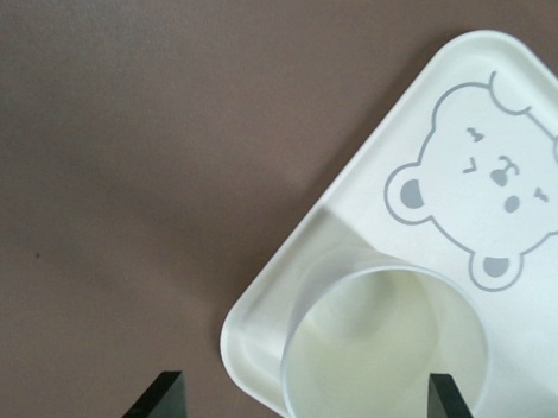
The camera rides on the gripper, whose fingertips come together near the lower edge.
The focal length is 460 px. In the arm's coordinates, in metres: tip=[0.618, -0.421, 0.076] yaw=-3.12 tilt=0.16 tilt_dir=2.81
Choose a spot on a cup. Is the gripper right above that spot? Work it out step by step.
Cup: pixel (380, 321)
Where the gripper would land: (305, 396)
Offset right in the image: about 0.046 m
Offset up in the image: about 0.001 m
Image right, in the arm's axes = (cos(yaw), sin(yaw)) = (cos(-3.12), sin(-3.12)) = (-1.000, -0.022)
Image up, in the arm's axes = (-sin(yaw), cos(yaw)) = (0.022, -1.000)
Move = offset right * image right + offset up * image up = 0.046 * (-1.000, -0.022) + 0.001 * (0.022, -1.000) = (-0.046, -0.002) m
New position = tip + move = (0.618, -0.421) + (-0.046, -0.002) = (0.572, -0.423) m
Length of the move = sqrt((-0.046)^2 + (-0.002)^2) = 0.046 m
Lined up (within 0.02 m)? 0.046 >= 0.02, so no
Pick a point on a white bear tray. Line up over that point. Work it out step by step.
White bear tray: pixel (488, 182)
Where the gripper would land: (305, 396)
Offset right in the image: about 0.106 m
Offset up in the image: about 0.073 m
Image right, in the arm's axes = (cos(yaw), sin(yaw)) = (cos(-3.12), sin(-3.12)) = (-1.000, -0.022)
Image up, in the arm's axes = (-sin(yaw), cos(yaw)) = (0.022, -1.000)
Move = offset right * image right + offset up * image up = 0.106 * (-1.000, -0.022) + 0.073 * (0.022, -1.000) = (-0.104, -0.075) m
New position = tip + move = (0.618, -0.421) + (-0.104, -0.075) = (0.514, -0.496) m
Length of the move = sqrt((-0.104)^2 + (-0.075)^2) = 0.128 m
Lined up to begin with (within 0.02 m)? 0.128 >= 0.02, so no
